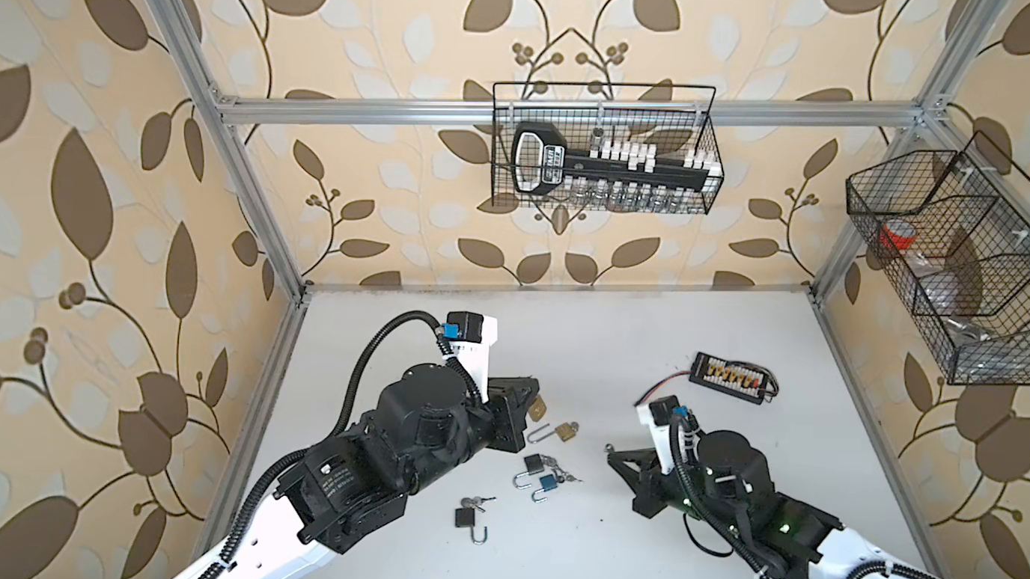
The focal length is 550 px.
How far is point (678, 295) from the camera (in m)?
1.23
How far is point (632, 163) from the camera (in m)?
0.84
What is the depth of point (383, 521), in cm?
46.6
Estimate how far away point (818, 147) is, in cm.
100.3
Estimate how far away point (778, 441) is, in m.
0.99
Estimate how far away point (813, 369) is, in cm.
109.0
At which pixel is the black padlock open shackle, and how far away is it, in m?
(464, 517), 0.898 m
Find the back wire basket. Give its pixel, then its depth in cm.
(626, 158), 84.0 cm
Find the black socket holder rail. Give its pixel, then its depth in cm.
(539, 168), 87.5 cm
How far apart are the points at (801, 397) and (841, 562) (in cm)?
56.4
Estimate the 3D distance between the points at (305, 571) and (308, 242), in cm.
90.1
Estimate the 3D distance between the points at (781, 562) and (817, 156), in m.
0.77
